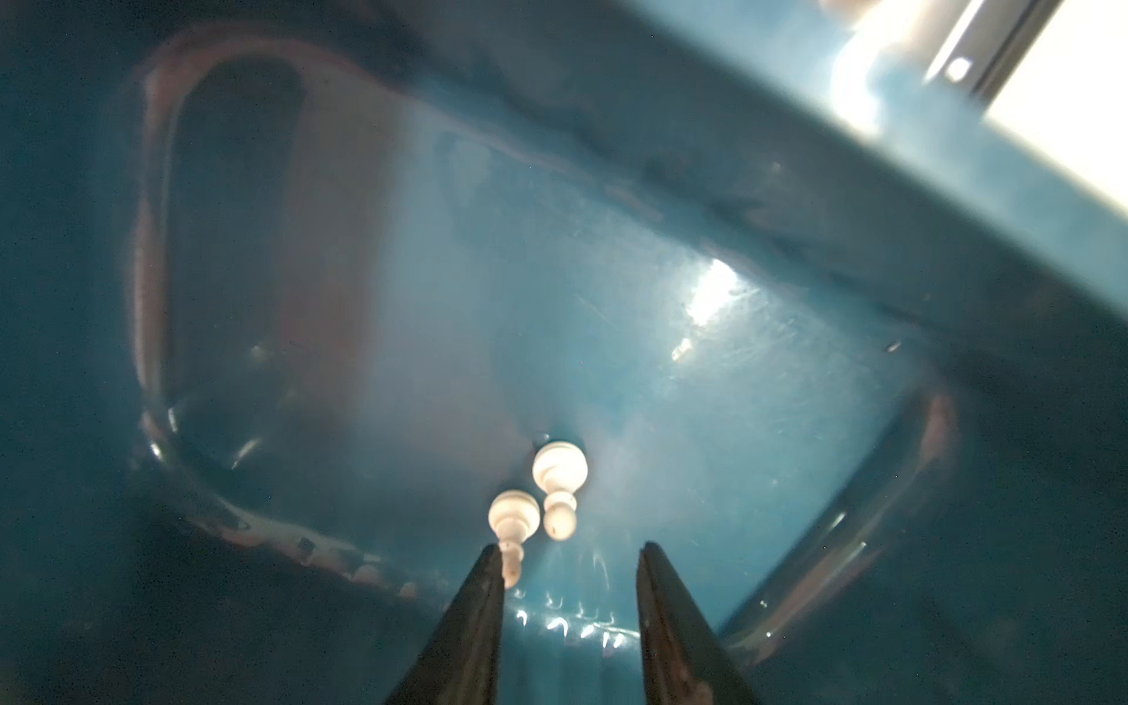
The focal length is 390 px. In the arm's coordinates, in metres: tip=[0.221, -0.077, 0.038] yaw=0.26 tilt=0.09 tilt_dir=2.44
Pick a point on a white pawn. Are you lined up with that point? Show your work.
White pawn: at (558, 463)
Where the gripper would land: (564, 551)
Offset right in the picture ≈ -0.002 m
Offset up in the picture ≈ 0.011 m
Picture right, in the arm's axes = (cos(yaw), sin(yaw)) = (cos(0.26), sin(0.26)) = (0.966, 0.257)
Picture up, in the arm's axes = (-sin(yaw), cos(yaw)) = (-0.257, 0.966)
Move = offset right · picture right + offset up · picture up = -0.002 · (0.966, 0.257) + 0.011 · (-0.257, 0.966) = (-0.005, 0.010) m
New position = tip + move = (0.221, -0.077) + (-0.005, 0.010) = (0.216, -0.067) m
Distance to move = √((-0.005)² + 0.010²) = 0.011 m
Lined up (within 0.02 m)? 0.011 < 0.02, so yes
